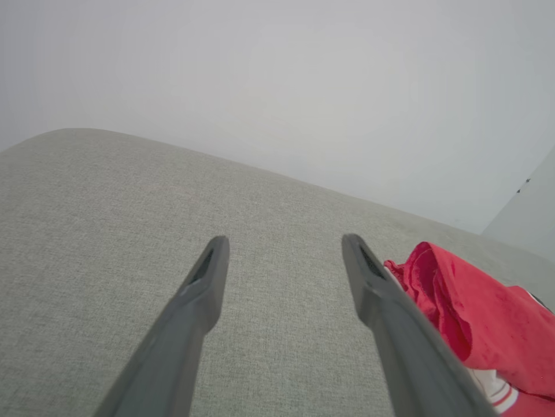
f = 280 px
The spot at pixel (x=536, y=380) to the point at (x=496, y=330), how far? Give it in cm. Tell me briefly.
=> Looks like 5.6 cm.
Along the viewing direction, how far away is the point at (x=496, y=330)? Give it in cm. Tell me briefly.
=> It's 22.8 cm away.
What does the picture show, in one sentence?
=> A two-fingered gripper in front of a grey upholstered surface, with a bunched-up red cloth off to the right.
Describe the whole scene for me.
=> A large grey fabric-covered surface, likely part of a couch, fills most of the view with a plain pale wall behind it. Two dark gripper fingers reach in from the bottom edge. A crumpled red cloth item lies at the lower right, with some white and red material under it.
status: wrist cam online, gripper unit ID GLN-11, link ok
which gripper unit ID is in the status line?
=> GLN-11
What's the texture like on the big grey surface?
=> It has a fine, flecked woven-fabric look.
